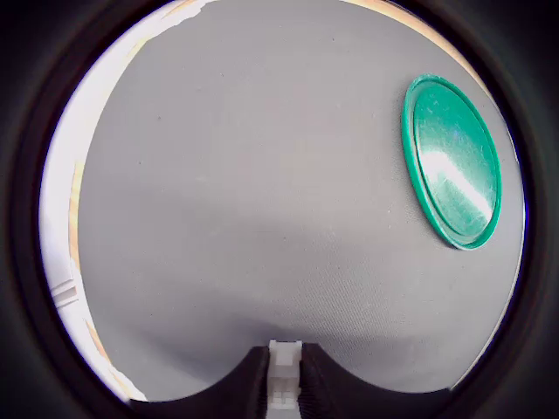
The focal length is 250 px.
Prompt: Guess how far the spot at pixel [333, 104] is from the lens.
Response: I'd say 8.1 centimeters.

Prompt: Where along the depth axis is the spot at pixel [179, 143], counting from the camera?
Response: It's about 8.7 centimeters away.

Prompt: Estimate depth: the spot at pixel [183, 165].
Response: Estimated at 8.7 centimeters.

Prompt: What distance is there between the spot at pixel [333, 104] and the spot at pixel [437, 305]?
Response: They're about 9.8 centimeters apart.

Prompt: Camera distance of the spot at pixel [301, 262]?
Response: The spot at pixel [301, 262] sits about 8.5 centimeters away.

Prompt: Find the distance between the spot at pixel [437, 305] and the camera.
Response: About 8.0 centimeters from the camera.

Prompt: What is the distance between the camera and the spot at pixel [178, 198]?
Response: Roughly 8.8 centimeters from the viewpoint.

